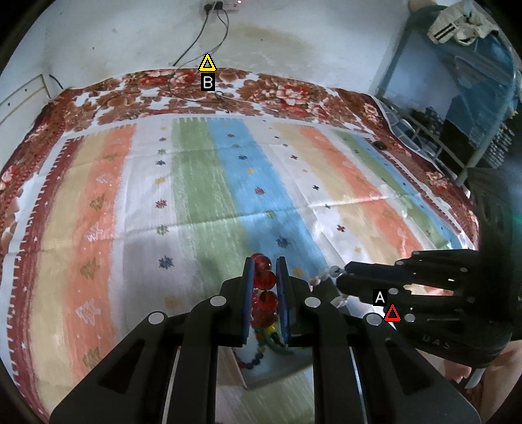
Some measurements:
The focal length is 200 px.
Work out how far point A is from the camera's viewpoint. 95 mm.
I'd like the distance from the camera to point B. 754 mm.
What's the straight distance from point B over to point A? 1116 mm.
